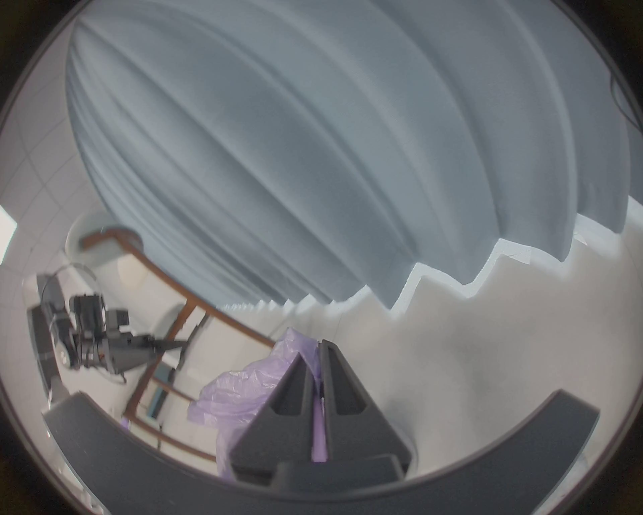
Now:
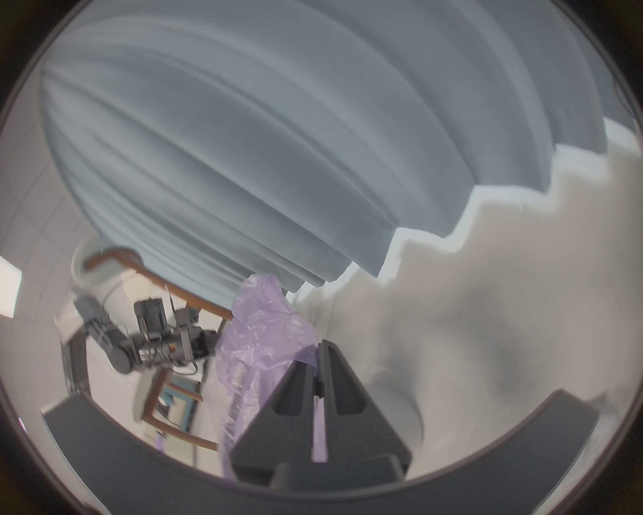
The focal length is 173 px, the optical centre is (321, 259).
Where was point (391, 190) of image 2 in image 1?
[425, 231]
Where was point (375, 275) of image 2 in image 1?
[388, 306]
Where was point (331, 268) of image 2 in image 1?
[342, 289]
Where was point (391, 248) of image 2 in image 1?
[406, 281]
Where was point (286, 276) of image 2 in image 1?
[290, 287]
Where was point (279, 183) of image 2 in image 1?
[315, 200]
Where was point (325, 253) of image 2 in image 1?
[338, 274]
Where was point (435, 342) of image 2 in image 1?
[439, 383]
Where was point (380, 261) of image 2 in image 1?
[396, 293]
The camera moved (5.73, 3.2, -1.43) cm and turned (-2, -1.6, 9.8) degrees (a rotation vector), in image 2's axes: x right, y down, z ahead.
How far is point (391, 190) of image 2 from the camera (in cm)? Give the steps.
In image 1: (425, 231)
Lens distortion: too large to triangulate
Depth by eye: about 29.2 cm
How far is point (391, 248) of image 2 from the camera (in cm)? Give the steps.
In image 1: (406, 281)
Lens distortion: too large to triangulate
Depth by eye: about 42.8 cm
